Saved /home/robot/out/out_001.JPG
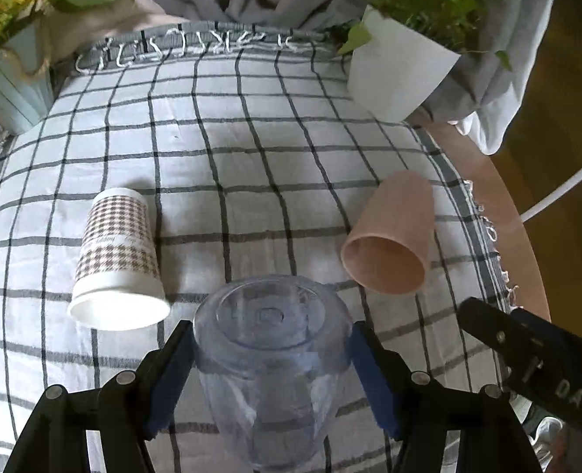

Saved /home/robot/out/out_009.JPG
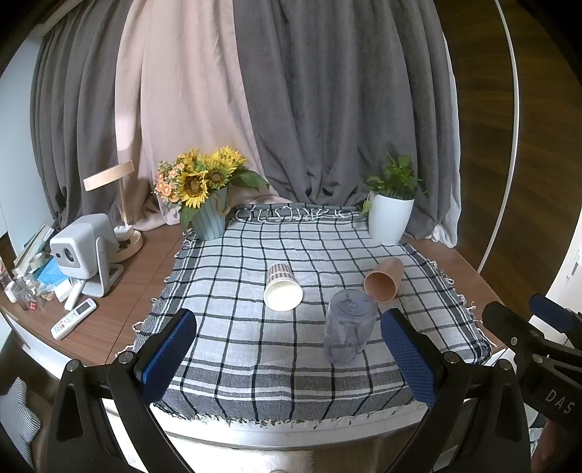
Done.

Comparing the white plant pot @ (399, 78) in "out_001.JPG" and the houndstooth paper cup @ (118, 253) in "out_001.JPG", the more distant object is the white plant pot.
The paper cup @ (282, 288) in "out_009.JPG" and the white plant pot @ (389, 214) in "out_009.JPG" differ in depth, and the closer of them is the paper cup.
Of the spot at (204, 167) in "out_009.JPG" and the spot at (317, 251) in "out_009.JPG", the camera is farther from the spot at (317, 251) in "out_009.JPG".
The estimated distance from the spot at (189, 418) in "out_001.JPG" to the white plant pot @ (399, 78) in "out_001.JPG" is 42.7 cm.
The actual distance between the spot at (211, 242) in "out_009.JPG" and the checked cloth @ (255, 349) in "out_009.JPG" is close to 40.2 cm.
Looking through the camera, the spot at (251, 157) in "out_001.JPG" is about 27.1 cm away.
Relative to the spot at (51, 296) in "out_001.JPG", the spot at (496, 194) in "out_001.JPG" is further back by 21.5 cm.
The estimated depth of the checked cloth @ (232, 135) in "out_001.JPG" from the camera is 28.0 cm.
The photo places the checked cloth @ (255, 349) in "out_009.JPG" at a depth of 35.0 cm.
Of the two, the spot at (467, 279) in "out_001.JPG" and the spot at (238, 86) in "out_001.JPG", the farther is the spot at (238, 86) in "out_001.JPG".
